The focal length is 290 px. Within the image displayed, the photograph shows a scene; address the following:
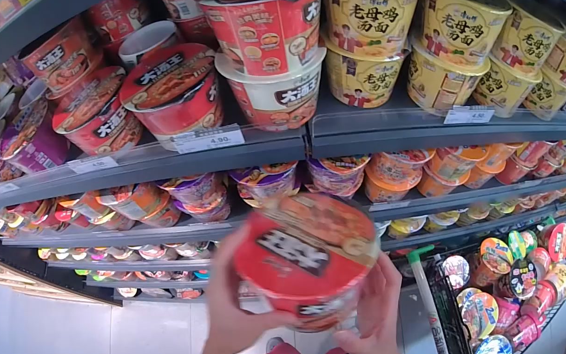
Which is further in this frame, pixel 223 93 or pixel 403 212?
pixel 403 212

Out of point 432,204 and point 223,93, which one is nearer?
point 223,93

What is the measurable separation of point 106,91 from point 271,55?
0.257m

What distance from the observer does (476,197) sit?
2.266 ft

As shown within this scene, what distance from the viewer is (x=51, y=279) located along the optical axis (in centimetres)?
99.3

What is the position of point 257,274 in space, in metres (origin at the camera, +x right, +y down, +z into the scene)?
(-0.023, 0.090, 0.257)

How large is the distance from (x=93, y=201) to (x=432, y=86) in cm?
69.7

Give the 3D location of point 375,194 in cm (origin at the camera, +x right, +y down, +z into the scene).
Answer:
(20.9, 3.7, 62.8)

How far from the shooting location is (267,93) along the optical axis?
0.342 metres

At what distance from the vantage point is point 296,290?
0.237 meters

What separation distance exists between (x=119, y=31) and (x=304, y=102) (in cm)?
39.8

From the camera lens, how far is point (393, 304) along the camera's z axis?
0.986 ft

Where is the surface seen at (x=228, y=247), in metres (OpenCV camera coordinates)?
(-0.057, 0.073, 0.288)

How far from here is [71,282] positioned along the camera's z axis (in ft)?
3.587

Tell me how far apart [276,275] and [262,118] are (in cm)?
22.1

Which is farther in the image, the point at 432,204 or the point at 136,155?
the point at 432,204

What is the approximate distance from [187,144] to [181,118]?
0.048 meters

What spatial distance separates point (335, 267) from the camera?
246 millimetres

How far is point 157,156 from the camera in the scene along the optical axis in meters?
0.429

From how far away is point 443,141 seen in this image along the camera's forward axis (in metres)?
0.464

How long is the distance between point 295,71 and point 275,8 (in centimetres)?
9.2
